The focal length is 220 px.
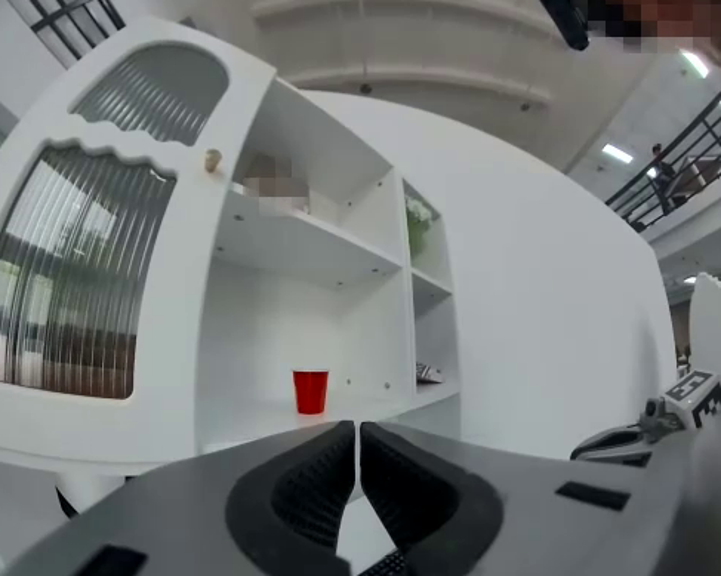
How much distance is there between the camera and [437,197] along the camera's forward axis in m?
1.08

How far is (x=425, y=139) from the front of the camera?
1261 mm

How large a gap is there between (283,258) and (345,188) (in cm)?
35.8

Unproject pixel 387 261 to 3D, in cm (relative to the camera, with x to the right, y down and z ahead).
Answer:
(5.8, -5.8, 48.5)

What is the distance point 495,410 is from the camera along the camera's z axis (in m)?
0.78

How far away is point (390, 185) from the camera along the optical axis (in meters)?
0.61

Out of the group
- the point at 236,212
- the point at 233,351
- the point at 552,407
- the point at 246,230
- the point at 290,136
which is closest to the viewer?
the point at 236,212

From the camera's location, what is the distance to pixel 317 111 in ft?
1.45

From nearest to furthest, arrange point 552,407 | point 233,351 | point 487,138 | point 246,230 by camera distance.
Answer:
point 246,230 < point 233,351 < point 552,407 < point 487,138

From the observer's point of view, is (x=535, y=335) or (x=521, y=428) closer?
(x=521, y=428)

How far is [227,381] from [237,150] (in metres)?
0.42

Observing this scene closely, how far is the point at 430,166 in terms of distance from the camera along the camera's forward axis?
116.1 cm

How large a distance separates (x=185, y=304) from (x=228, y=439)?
15.9 centimetres

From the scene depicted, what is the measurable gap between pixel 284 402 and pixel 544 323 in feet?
3.53

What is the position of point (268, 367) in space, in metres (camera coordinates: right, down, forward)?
(-0.212, 0.182, 0.470)

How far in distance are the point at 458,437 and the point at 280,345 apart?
60.5 cm

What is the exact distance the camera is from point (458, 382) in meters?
0.62

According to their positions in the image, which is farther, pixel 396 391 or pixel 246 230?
pixel 396 391

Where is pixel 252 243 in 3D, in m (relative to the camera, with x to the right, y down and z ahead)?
(-0.202, -0.087, 0.394)

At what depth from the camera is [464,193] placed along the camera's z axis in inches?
43.35

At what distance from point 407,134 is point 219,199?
1.43 metres

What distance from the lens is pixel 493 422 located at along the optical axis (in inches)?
30.07

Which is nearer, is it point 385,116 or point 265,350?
point 265,350
